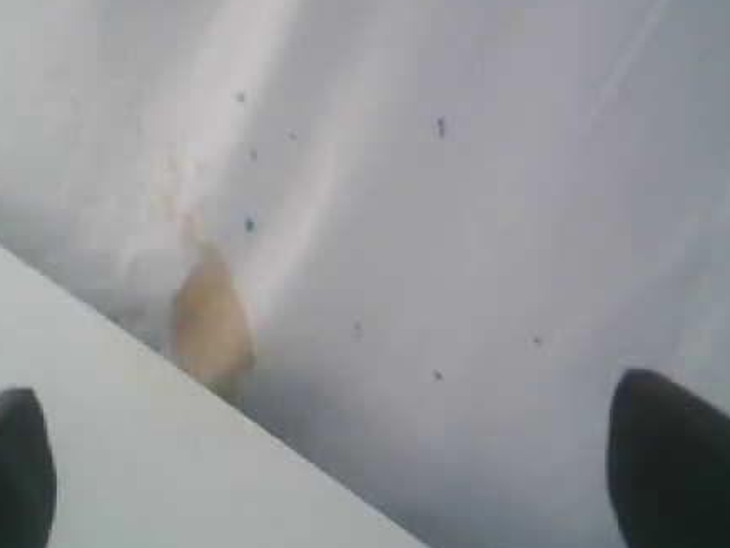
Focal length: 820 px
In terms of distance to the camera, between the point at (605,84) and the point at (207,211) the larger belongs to the point at (207,211).
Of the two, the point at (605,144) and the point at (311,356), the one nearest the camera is the point at (605,144).
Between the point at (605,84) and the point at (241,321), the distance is 356 mm.
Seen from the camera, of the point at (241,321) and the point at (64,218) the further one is the point at (64,218).
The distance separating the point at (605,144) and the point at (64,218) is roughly 543 mm.
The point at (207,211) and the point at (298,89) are 146 mm apart.
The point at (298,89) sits 596 mm from the camera.
